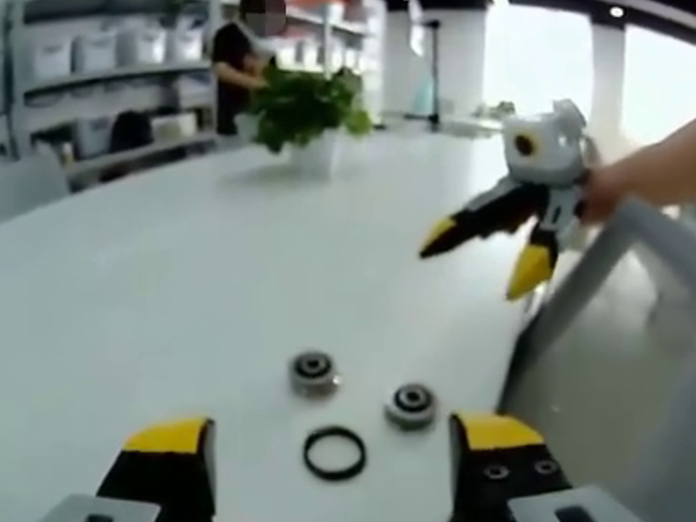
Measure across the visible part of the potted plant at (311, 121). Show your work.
Physical span: about 31.1 cm
Edges: (255, 120), (371, 123)
Apparent span = sqrt((371 - 255)^2 + (123 - 120)^2) = 116 px
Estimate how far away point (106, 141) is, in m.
1.96
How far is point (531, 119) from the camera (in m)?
0.26
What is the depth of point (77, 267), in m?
0.50
